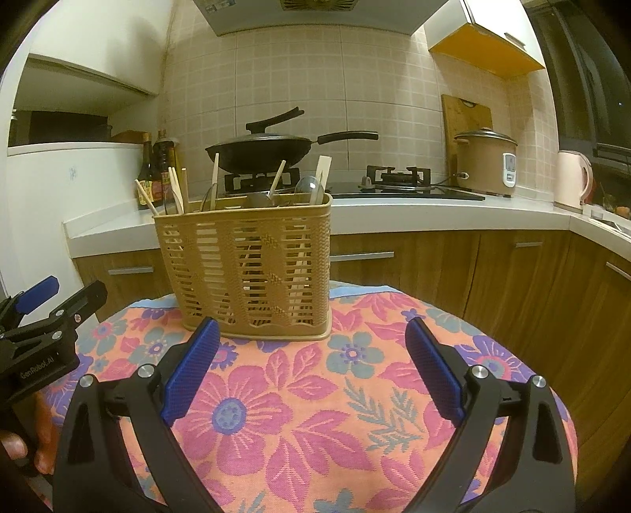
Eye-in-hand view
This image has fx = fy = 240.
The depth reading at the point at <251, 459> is 12.4 cm.
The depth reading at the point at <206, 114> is 80.6 cm.
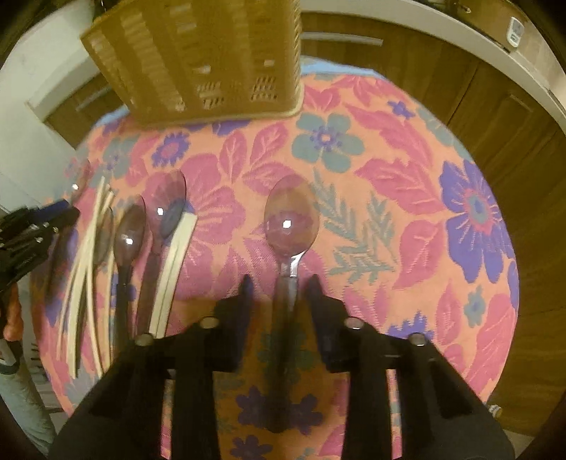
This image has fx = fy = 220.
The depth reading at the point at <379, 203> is 14.2 cm.
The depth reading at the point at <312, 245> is 13.6 cm.
